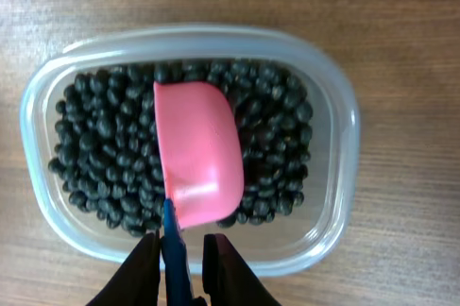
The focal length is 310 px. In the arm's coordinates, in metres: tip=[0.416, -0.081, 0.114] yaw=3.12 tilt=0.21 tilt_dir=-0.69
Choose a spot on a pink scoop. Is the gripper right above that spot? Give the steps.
Pink scoop: at (198, 140)
Going straight down, the gripper lands at: (201, 189)
Error right in the image ≈ -0.002 m
Error up in the image ≈ 0.020 m
Image right, in the arm's axes = (cos(yaw), sin(yaw)) = (cos(3.12), sin(3.12)) = (-1.000, 0.022)
Image up, in the arm's axes = (-sin(yaw), cos(yaw)) = (-0.022, -1.000)
Move = error right · image right + error up · image up = -0.002 · (-1.000, 0.022) + 0.020 · (-0.022, -1.000) = (0.002, -0.020) m
New position = tip + move = (0.416, -0.081) + (0.002, -0.020) = (0.418, -0.101) m
Distance to move = √(0.002² + (-0.020)²) = 0.02010 m
Lined up (within 0.02 m)? 0.02010 ≥ 0.02, so no
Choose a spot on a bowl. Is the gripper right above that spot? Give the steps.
Bowl: at (284, 246)
Going straight down, the gripper lands at: (201, 189)
Error right in the image ≈ 0.041 m
Error up in the image ≈ -0.036 m
Image right, in the arm's axes = (cos(yaw), sin(yaw)) = (cos(3.12), sin(3.12)) = (-1.000, 0.022)
Image up, in the arm's axes = (-sin(yaw), cos(yaw)) = (-0.022, -1.000)
Move = error right · image right + error up · image up = 0.041 · (-1.000, 0.022) + (-0.036) · (-0.022, -1.000) = (-0.040, 0.037) m
New position = tip + move = (0.416, -0.081) + (-0.040, 0.037) = (0.376, -0.044) m
Distance to move = √((-0.040)² + 0.037²) = 0.054 m
Lined up (within 0.02 m)? 0.054 ≥ 0.02, so no
